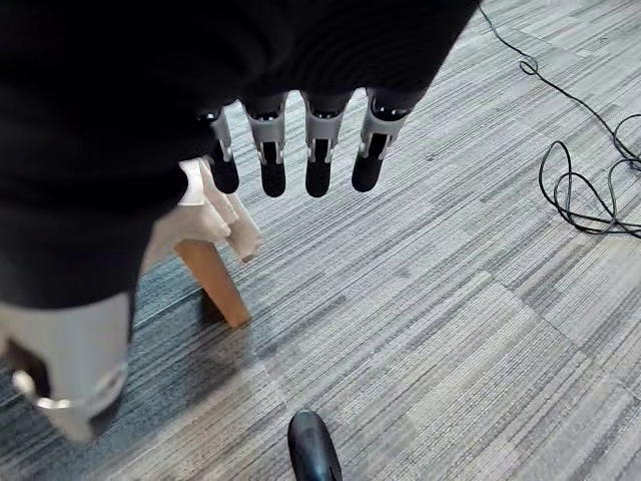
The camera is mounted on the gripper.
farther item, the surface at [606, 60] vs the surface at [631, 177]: the surface at [606, 60]
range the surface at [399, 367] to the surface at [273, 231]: 43.5 cm
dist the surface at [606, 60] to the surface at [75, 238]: 160.5 cm
